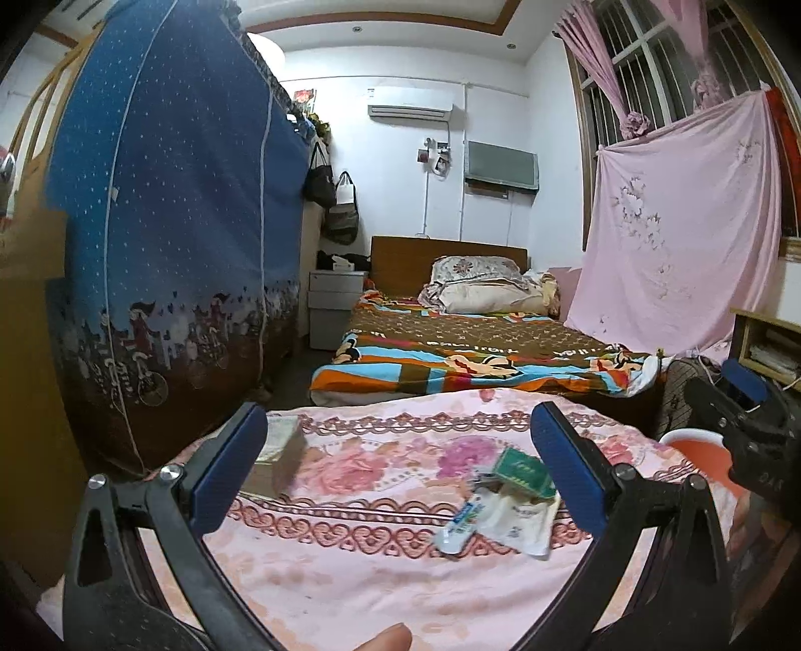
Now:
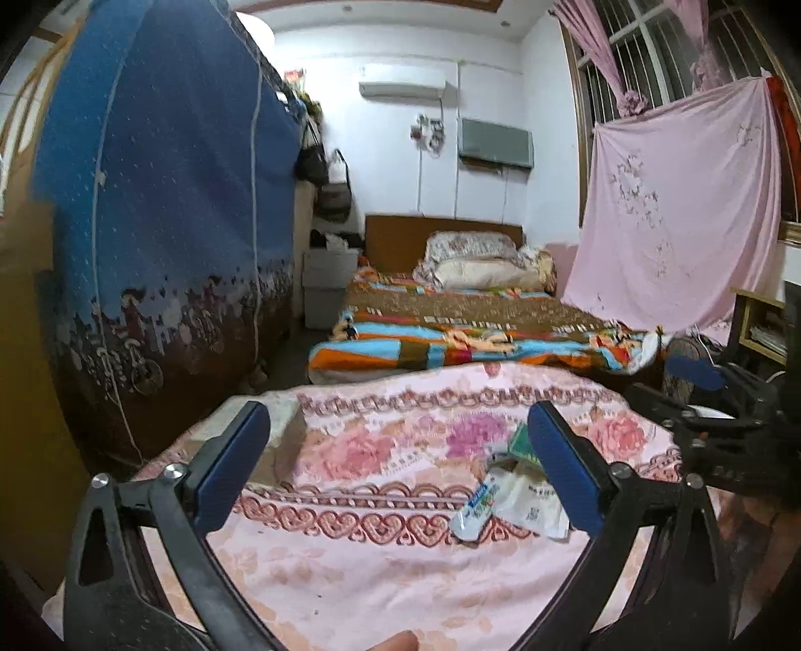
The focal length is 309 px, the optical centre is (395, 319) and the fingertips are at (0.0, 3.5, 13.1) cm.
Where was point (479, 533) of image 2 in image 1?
[461, 547]
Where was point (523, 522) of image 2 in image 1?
[504, 539]
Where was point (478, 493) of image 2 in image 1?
[463, 511]
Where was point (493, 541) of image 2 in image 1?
[474, 555]
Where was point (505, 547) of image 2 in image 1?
[485, 561]
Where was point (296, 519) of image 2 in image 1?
[292, 528]
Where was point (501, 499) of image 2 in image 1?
[484, 517]
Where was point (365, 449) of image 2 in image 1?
[360, 467]
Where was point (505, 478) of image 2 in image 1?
[490, 498]
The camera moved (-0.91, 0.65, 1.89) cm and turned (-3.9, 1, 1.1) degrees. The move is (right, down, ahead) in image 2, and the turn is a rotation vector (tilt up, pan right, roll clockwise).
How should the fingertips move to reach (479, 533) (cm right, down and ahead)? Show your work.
Match in image 1: (461, 547)
Lens distortion: noticeable, but triangulation still works here
With the camera's turn undone = (461, 547) rotated by (3.9, -1, -1.1) degrees = (456, 514)
Parallax in x = 456 - 479 = -23 px
Pixels from centre = 456 - 395 = 61 px
Depth = (focal length × move right - pixels from centre × move ahead) / parallax = (309 × (-0.91) - 61 × 1.89) / (-23) = (-281.19 - 115.29) / (-23) = -396.48 / (-23) = 17.2 cm
Right of the camera ≈ 5.9 cm
Down from the camera ≈ 15.0 cm
From the fingertips = (right, down, depth) - fingertips = (5.9, 15.0, 17.2) - (0.0, 3.5, 13.1) = (5.9, 11.5, 4.1) cm
Between the fingers? no
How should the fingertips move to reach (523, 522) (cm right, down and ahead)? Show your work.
Match in image 1: (504, 539)
Lens distortion: noticeable, but triangulation still works here
With the camera's turn undone = (504, 539) rotated by (3.9, -1, -1.1) degrees = (497, 506)
Parallax in x = 497 - 523 = -26 px
Pixels from centre = 497 - 395 = 102 px
Depth = (focal length × move right - pixels from centre × move ahead) / parallax = (309 × (-0.91) - 102 × 1.89) / (-26) = (-281.19 - 192.78) / (-26) = -473.97 / (-26) = 18.2 cm
Right of the camera ≈ 9.7 cm
Down from the camera ≈ 15.4 cm
From the fingertips = (right, down, depth) - fingertips = (9.7, 15.4, 18.2) - (0.0, 3.5, 13.1) = (9.7, 11.9, 5.1) cm
Between the fingers? no
